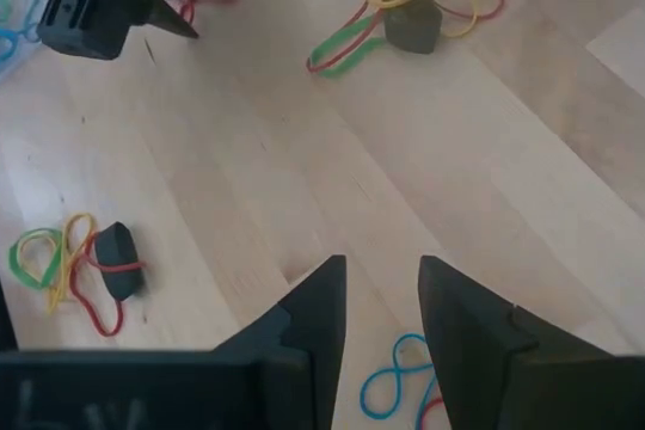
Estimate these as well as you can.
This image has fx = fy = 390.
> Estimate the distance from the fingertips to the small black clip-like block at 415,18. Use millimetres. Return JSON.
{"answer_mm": 201}
